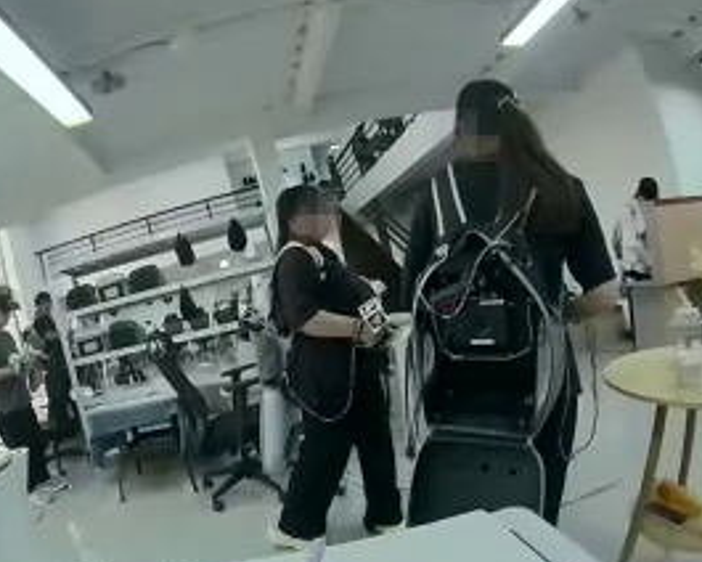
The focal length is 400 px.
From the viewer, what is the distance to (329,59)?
10.993 ft

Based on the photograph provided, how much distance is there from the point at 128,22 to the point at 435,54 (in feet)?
8.588

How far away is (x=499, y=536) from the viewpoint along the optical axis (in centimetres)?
46.0

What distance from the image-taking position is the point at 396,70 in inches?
151.48

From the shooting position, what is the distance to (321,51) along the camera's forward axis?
2954 millimetres

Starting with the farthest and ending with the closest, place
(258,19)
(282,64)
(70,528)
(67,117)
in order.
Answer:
(282,64), (258,19), (67,117), (70,528)

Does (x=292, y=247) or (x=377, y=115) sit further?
(x=377, y=115)

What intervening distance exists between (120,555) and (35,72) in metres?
2.564

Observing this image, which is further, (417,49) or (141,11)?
(417,49)

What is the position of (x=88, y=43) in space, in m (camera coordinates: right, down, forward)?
(-1.355, -1.528, 1.991)

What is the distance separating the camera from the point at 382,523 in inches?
65.31

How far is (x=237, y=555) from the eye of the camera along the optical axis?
1.518m

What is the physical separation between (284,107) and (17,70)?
2.594 m

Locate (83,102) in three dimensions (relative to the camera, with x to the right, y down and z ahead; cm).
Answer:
(-142.8, -116.4, 201.5)

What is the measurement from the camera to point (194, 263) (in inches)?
123.29

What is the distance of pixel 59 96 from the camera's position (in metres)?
1.831

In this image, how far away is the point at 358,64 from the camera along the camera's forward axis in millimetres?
3576

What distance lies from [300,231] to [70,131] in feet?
7.694

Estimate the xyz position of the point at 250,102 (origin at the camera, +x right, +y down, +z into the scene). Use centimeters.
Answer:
(-77.6, -161.9, 358.5)

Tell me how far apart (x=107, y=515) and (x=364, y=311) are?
6.610 feet

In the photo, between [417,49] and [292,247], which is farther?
[417,49]

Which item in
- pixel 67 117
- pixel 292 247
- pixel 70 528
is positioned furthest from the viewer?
pixel 67 117

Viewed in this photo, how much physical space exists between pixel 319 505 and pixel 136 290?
2480mm
